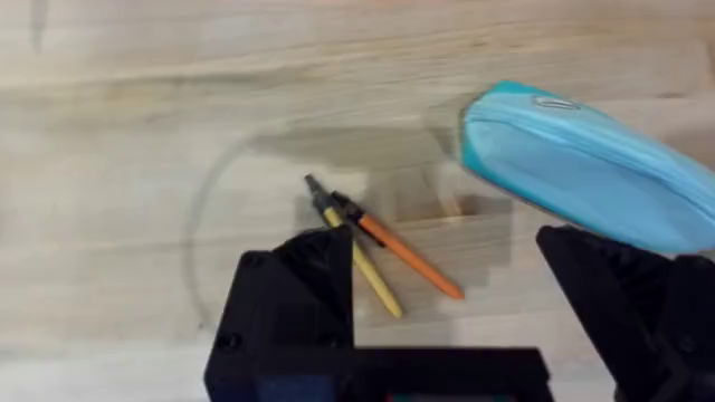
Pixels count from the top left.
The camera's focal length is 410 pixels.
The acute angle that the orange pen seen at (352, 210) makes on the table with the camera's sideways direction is 39°.
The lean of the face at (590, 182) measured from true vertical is 22°.
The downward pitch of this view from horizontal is 87°.
